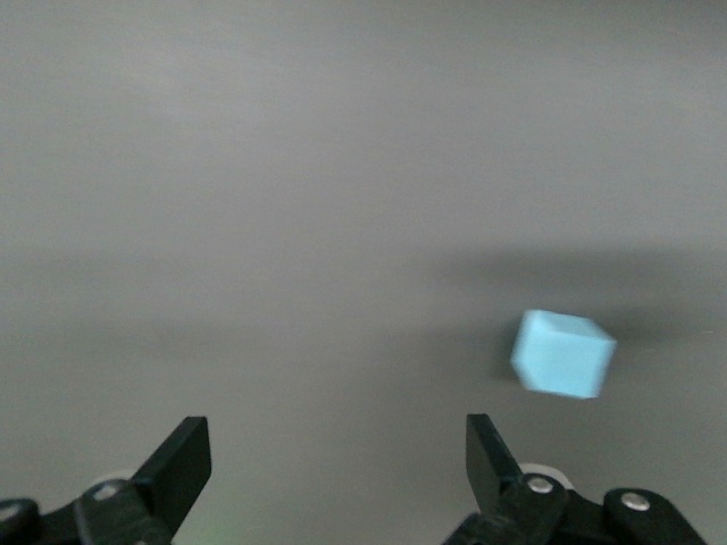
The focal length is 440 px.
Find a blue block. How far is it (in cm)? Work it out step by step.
Pixel: (561, 354)
Edges: (515, 346), (607, 362)
Apparent size = √((607 - 515)² + (362 - 346)²) = 93 px
Real size ≈ 9.3 cm
Distance from the camera = focal length · real size / apparent size = 440 · 9.3 / 93 = 44.0 cm
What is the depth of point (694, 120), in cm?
40.5
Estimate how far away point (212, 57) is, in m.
0.409
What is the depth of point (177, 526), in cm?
12.6
